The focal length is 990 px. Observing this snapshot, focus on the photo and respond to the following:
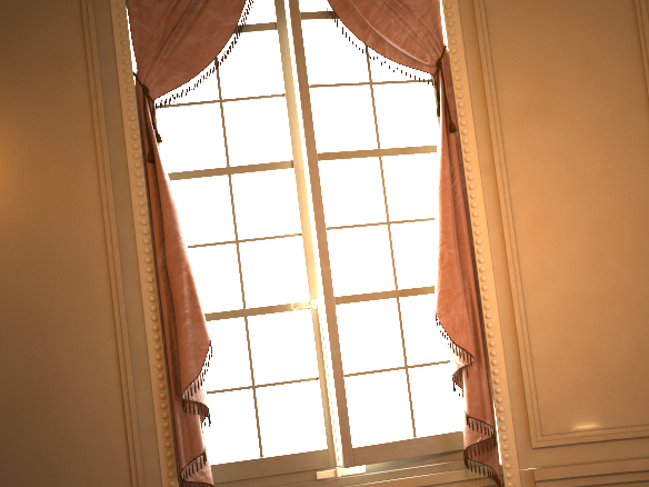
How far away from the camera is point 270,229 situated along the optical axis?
434cm

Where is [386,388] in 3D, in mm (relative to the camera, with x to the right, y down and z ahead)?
(264, 621, 4200)

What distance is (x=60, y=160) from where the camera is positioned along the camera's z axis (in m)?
4.01

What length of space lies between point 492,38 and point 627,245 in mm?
1036

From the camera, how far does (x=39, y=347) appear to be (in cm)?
389

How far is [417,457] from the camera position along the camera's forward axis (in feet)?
13.9

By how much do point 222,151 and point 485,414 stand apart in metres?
1.60

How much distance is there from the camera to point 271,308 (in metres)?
4.29

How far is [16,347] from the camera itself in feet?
12.7

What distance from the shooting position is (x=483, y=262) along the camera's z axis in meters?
4.06

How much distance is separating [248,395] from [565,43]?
200 centimetres

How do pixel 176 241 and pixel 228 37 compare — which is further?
pixel 228 37

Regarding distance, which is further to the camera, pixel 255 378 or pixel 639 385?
pixel 255 378

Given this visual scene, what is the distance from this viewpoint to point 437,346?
4264 mm

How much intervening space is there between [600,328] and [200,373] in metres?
1.61

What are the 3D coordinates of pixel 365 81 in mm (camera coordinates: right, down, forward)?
(181, -709, 4353)

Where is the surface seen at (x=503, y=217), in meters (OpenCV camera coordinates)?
(0.74, -0.11, 4.04)

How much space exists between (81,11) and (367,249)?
1.51 m

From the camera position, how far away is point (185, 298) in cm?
391

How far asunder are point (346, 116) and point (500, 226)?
84cm

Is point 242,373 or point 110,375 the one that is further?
point 242,373
